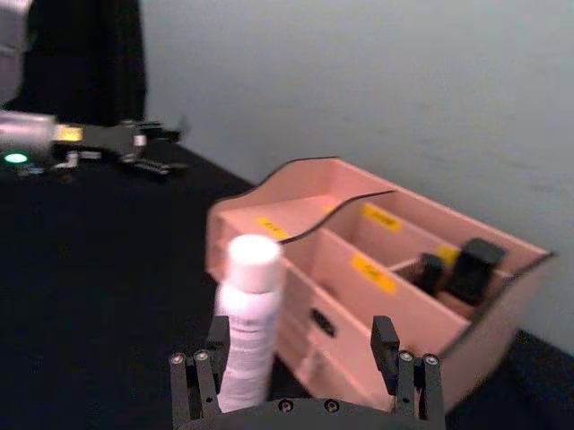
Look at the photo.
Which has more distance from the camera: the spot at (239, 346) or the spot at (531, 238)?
the spot at (531, 238)
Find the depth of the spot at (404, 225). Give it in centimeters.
34.5 cm
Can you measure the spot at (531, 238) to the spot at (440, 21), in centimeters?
27.5 cm
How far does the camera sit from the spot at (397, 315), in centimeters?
29.3 cm
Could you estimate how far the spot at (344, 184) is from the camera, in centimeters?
47.5 cm
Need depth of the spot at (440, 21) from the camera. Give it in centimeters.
41.5 cm
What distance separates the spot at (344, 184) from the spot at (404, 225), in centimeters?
14.5 cm
